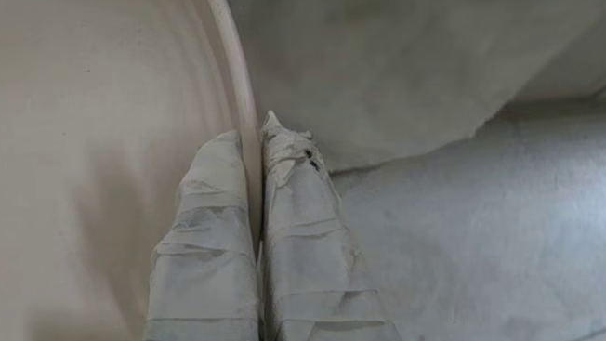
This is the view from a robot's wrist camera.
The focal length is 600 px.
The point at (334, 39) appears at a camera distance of 11.9 inches.
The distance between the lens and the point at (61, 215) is 6.7 inches.
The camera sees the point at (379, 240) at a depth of 27.2 inches.
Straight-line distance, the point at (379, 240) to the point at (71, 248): 21.5 inches.
